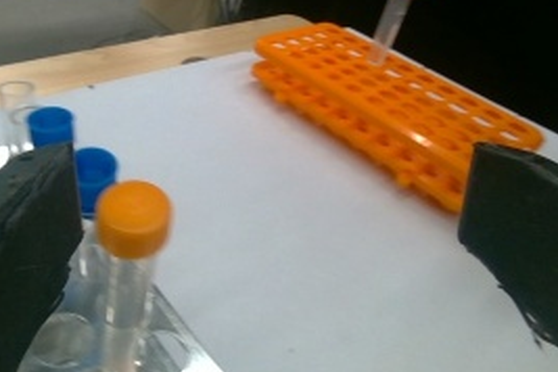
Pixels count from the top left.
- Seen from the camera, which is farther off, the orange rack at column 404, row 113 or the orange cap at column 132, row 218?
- the orange rack
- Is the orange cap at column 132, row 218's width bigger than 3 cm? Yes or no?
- no
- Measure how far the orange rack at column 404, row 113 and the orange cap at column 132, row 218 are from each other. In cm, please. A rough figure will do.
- approximately 30 cm
